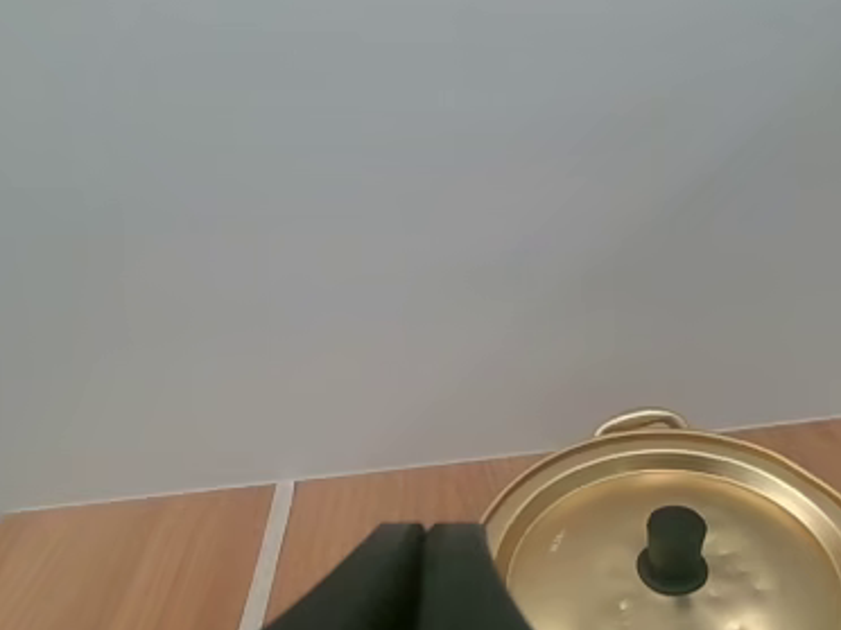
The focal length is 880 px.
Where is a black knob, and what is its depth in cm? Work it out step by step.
Position in the image: (670, 563)
Edges: (672, 506), (672, 595)
Apparent size = 595 − 506 = 89 px
True size ≈ 3.3 cm
Depth = focal length × true size ÷ apparent size = 880 × 3.3 ÷ 89 = 32.6 cm
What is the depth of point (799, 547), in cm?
36.2
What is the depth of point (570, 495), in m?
0.399
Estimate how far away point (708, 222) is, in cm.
48.4
